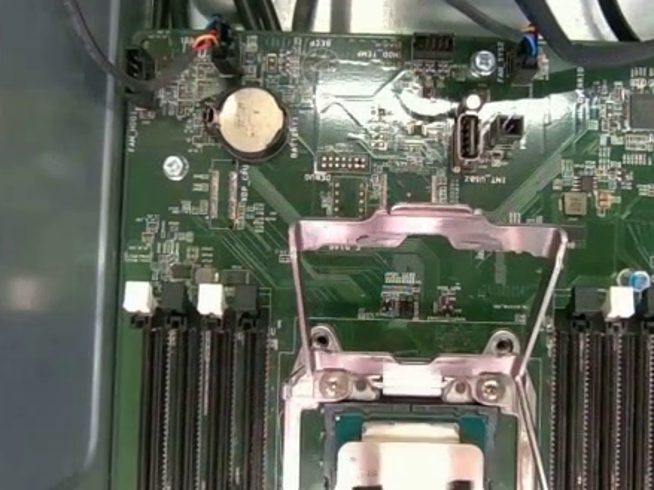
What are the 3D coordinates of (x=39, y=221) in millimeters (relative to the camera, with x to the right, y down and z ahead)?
(-70, -6, 150)

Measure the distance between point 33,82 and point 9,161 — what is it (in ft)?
0.07

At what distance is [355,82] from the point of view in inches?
7.33

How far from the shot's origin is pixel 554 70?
18.1cm

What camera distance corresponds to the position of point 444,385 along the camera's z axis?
171 millimetres

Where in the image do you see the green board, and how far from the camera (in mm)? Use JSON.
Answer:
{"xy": [355, 128], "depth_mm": 185}

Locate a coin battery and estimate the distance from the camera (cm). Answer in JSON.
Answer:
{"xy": [251, 124], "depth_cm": 18.1}

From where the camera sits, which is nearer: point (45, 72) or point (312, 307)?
point (45, 72)

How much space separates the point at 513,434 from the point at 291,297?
0.257 ft

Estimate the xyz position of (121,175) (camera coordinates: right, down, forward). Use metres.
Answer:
(-0.063, -0.021, 0.190)

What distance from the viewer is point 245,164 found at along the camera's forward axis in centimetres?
18.7

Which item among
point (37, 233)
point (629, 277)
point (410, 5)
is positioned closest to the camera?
point (37, 233)

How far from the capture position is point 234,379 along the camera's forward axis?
0.18 meters

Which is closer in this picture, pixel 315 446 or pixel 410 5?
pixel 315 446

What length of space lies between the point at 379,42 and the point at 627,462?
14.9cm

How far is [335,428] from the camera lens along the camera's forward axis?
0.17m

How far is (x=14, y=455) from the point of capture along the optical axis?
0.14m

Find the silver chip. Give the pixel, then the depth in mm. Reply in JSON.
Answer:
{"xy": [411, 463], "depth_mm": 166}

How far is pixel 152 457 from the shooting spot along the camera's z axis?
0.18 meters

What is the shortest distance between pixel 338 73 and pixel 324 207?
4.2cm

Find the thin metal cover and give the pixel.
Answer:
(428, 221)
